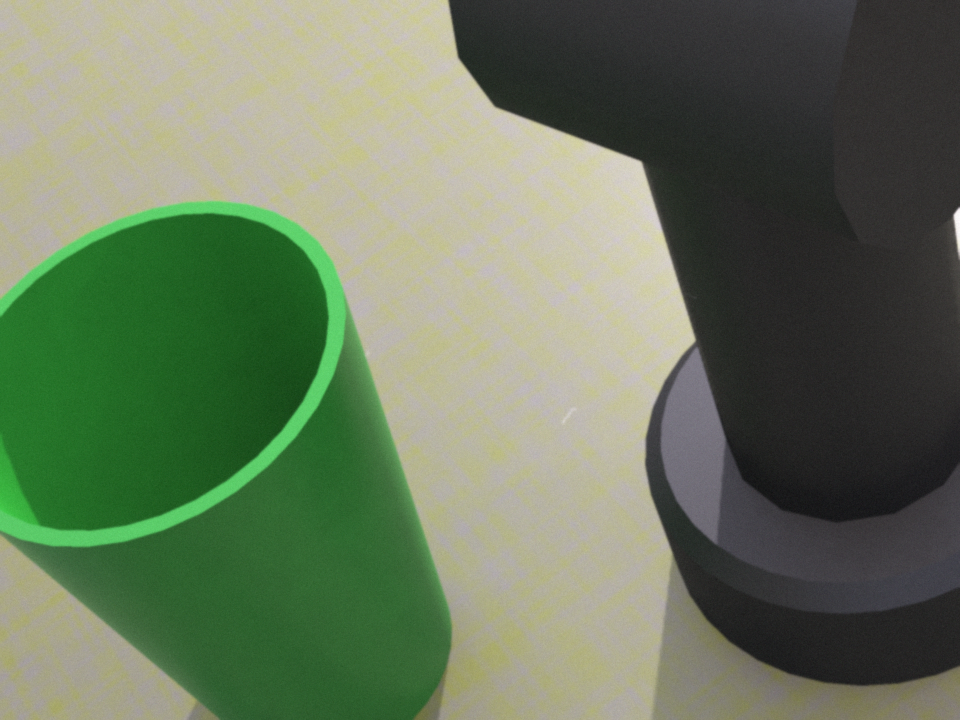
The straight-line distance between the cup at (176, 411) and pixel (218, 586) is 7 cm.
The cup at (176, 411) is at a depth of 37 cm.
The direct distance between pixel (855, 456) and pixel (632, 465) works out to 9 cm.
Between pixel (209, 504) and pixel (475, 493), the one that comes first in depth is pixel (209, 504).
